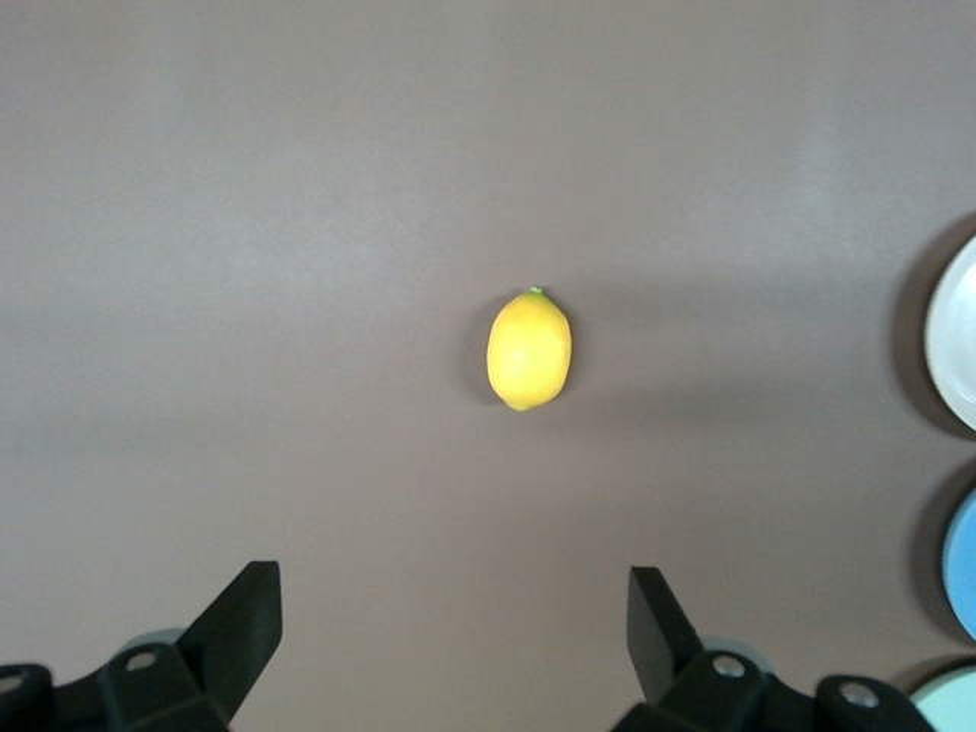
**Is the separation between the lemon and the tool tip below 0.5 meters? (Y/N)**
Y

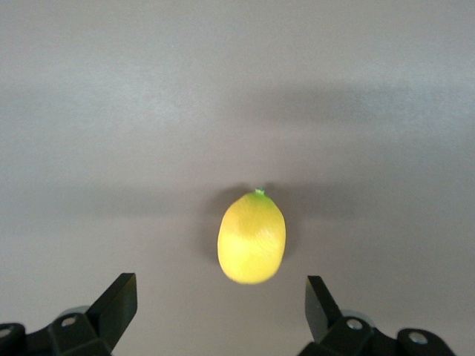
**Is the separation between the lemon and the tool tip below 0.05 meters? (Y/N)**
N

